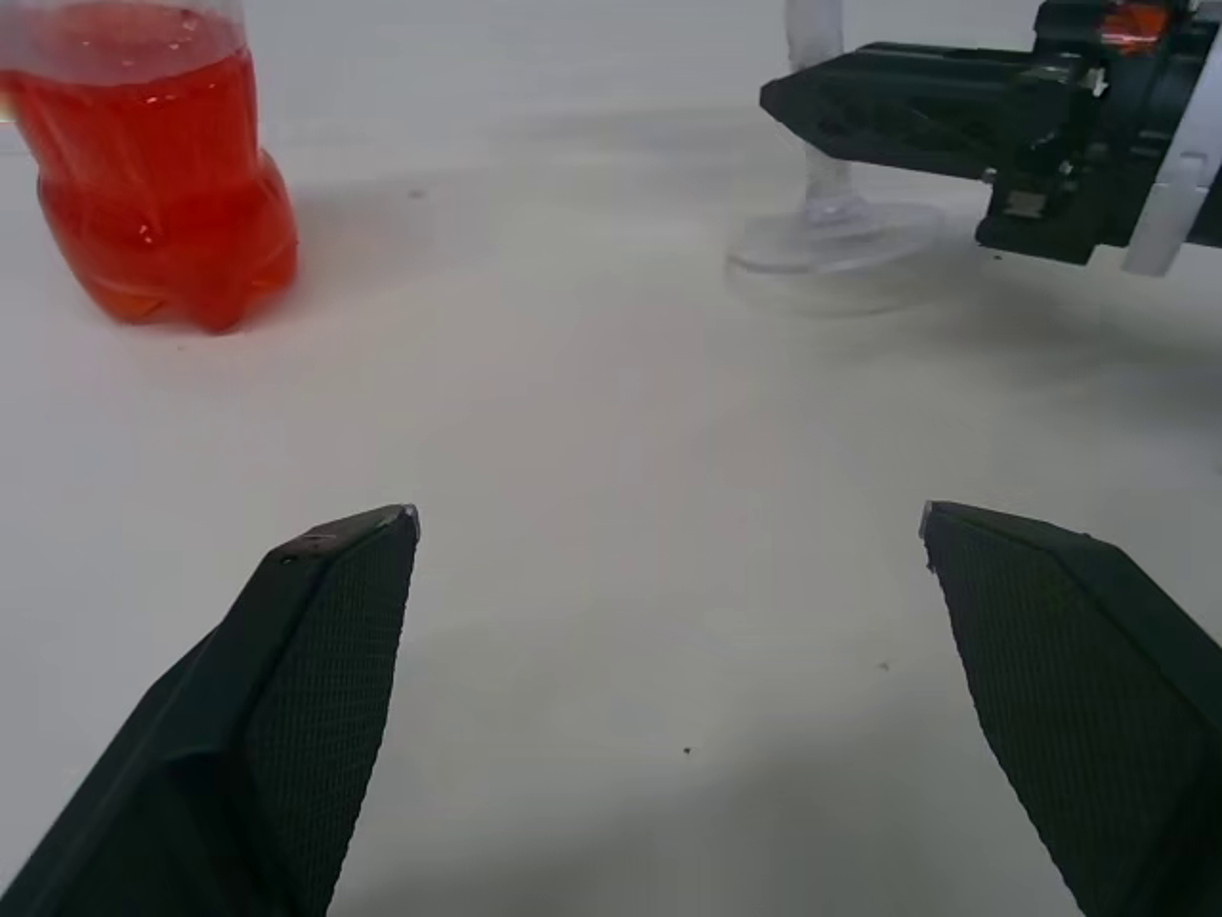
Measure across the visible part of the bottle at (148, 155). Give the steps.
True size ≈ 5.3 cm
Edge pixels: (39, 184), (257, 128)
Size in pixels = √((257 − 39)² + (184 − 128)²) = 225 px
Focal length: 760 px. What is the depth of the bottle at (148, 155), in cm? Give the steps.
Distance = focal length × true size / size in pixels = 760 × 5.3 / 225 = 17.9 cm
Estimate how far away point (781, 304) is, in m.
0.251
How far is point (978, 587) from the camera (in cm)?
9.1
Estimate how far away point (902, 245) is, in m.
0.275
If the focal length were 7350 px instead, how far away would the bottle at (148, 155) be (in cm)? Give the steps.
Distance = focal length × true size / size in pixels = 7350 × 5.3 / 225 = 173.1 cm
